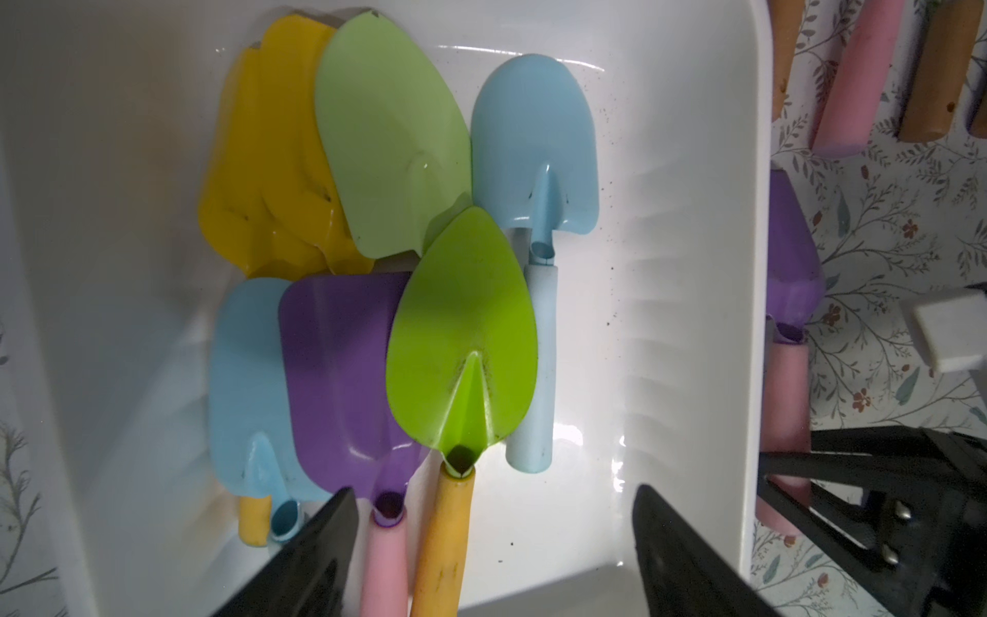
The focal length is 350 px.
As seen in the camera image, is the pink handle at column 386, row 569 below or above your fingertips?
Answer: Below.
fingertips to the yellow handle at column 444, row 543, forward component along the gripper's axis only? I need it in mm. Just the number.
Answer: 34
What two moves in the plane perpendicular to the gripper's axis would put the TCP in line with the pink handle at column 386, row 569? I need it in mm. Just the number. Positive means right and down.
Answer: -48, 81
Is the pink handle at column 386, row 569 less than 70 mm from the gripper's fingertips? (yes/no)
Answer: No.
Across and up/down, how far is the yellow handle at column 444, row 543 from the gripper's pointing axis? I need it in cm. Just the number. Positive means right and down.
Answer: -2.2, 7.4
